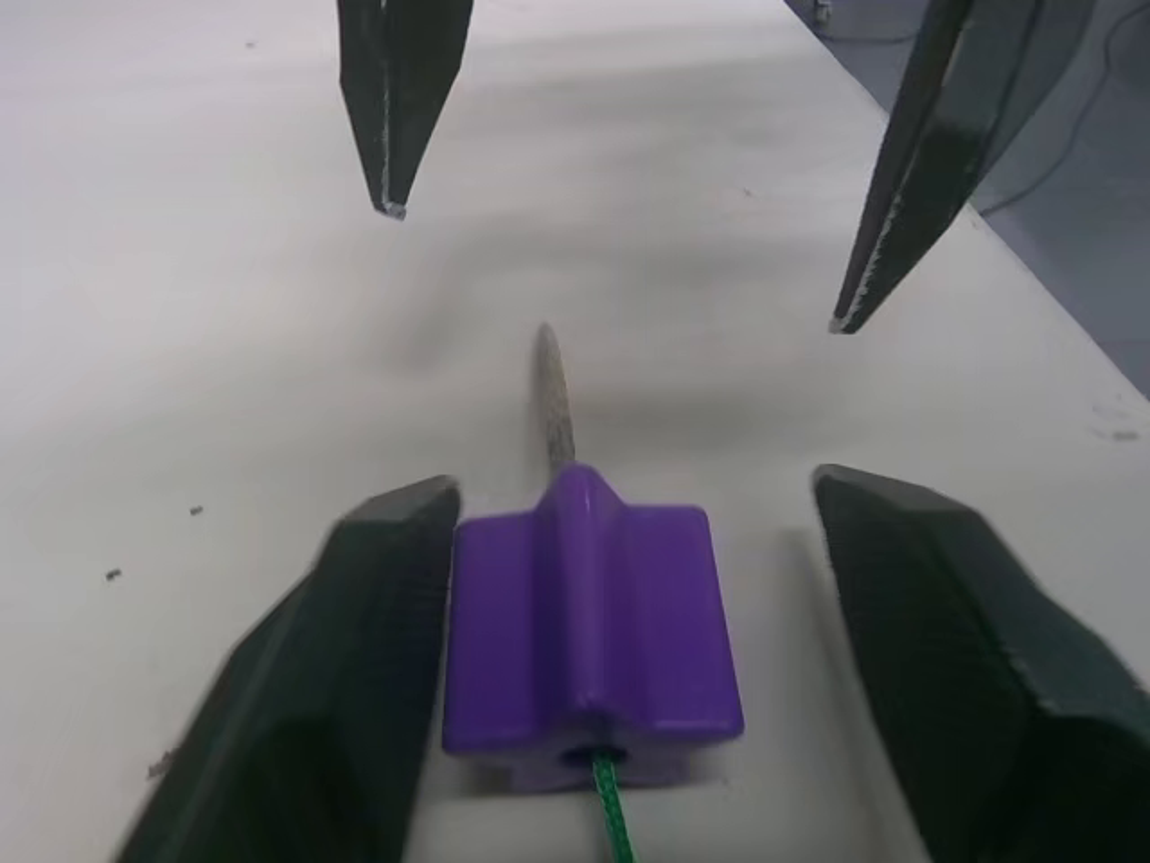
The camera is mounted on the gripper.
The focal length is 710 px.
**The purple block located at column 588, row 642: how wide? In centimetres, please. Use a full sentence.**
From the image, the width of the purple block located at column 588, row 642 is estimated at 3.1 centimetres.

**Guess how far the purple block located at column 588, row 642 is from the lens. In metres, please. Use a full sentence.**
The estimated depth of the purple block located at column 588, row 642 from the camera is 0.071 metres.

